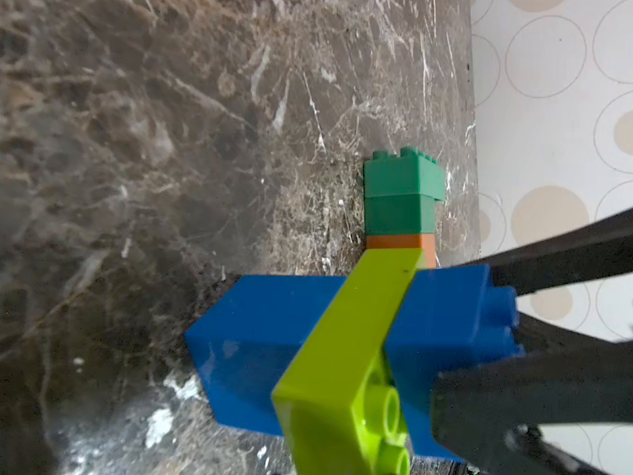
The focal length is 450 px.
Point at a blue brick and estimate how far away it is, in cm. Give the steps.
Pixel: (456, 319)
Edge pixels: (404, 419), (489, 281)
Size in the image = sqrt((489 - 404)**2 + (419 - 281)**2) = 162 px
True size ~ 3.6 cm
Distance = focal length * true size / size in the image = 450 * 3.6 / 162 = 10.0 cm
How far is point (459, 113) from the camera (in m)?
0.527
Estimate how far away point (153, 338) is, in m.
0.116
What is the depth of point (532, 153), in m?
0.673
